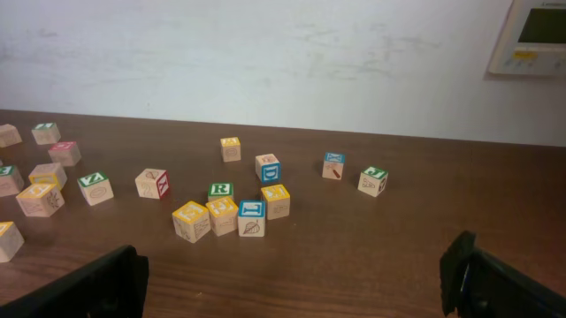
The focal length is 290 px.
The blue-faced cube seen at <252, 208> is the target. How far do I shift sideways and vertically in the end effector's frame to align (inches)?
The alignment correction needed for the blue-faced cube seen at <252, 208> in the gripper's frame is 1.4 inches to the left and 4.9 inches down.

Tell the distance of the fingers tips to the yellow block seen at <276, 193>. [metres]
The gap is 0.275 metres.

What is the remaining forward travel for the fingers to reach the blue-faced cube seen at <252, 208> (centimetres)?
The blue-faced cube seen at <252, 208> is 21.3 centimetres ahead.

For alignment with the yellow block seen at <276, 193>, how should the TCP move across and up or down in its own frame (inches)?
In the gripper frame, pointing the fingers straight at the yellow block seen at <276, 193> calls for a shift of 0.3 inches to the left and 4.9 inches down.

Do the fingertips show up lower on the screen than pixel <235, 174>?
Yes.

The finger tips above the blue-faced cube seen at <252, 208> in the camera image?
No.

